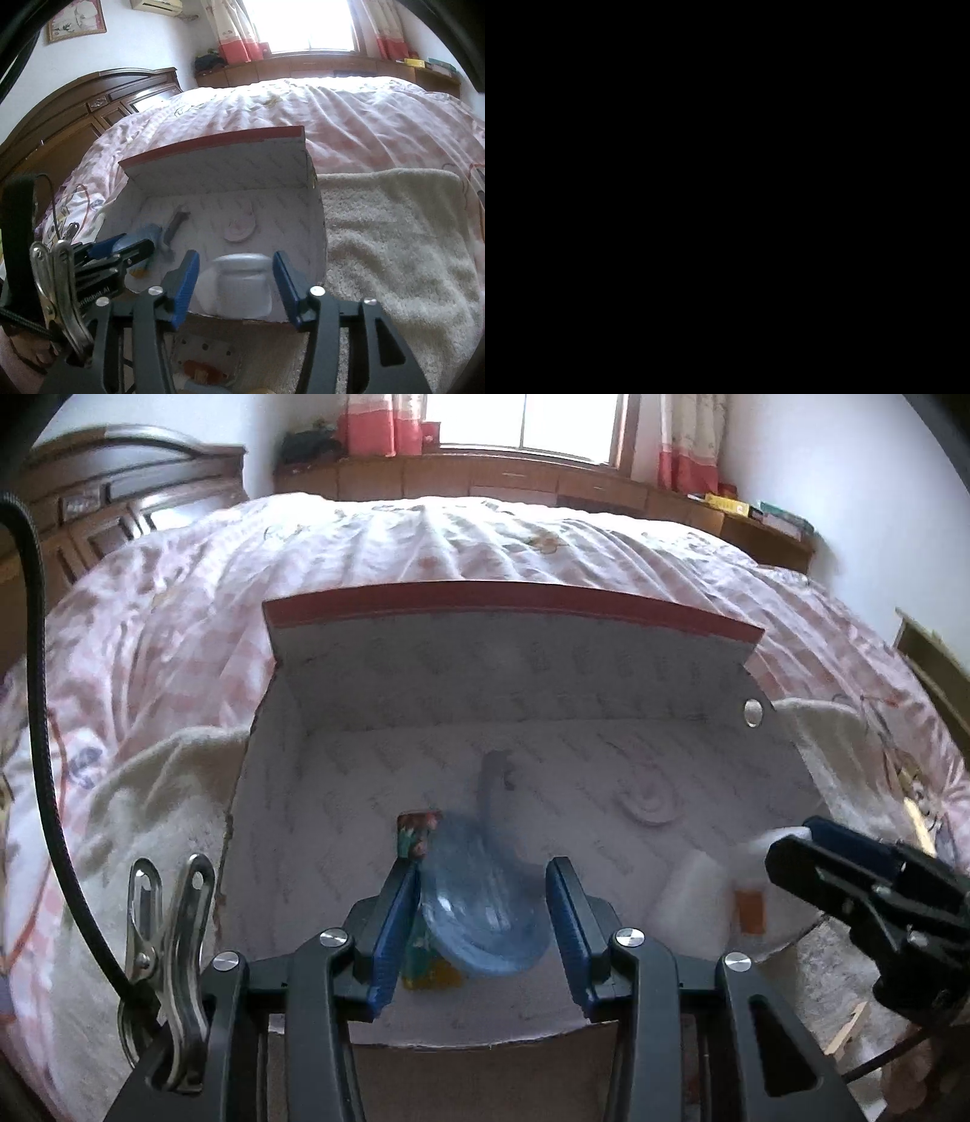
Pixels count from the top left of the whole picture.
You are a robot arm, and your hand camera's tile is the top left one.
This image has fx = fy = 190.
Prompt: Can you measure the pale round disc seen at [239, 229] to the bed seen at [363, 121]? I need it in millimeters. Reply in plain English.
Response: Around 302mm, point to point.

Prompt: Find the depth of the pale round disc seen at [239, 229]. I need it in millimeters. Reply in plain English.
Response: 209mm, roughly.

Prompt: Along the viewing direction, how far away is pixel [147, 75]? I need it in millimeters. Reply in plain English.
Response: It's 1208mm away.

